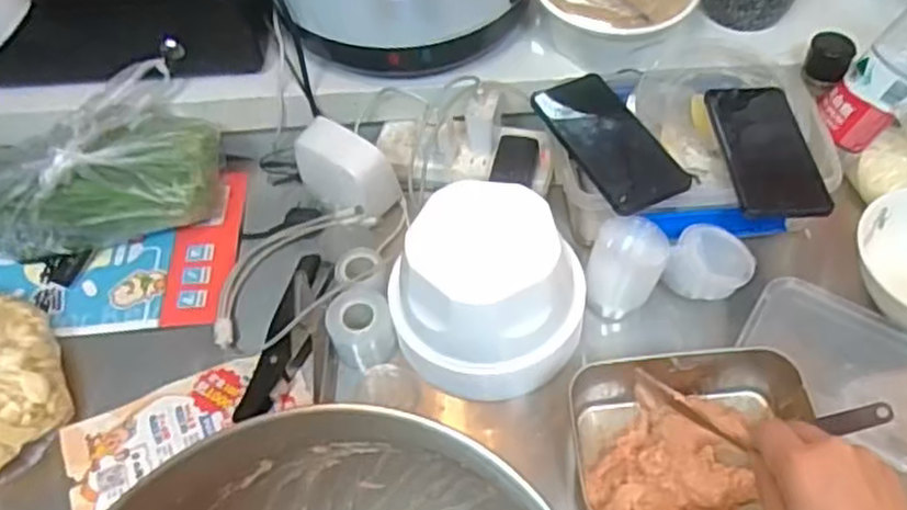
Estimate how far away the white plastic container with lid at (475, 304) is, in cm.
63.4
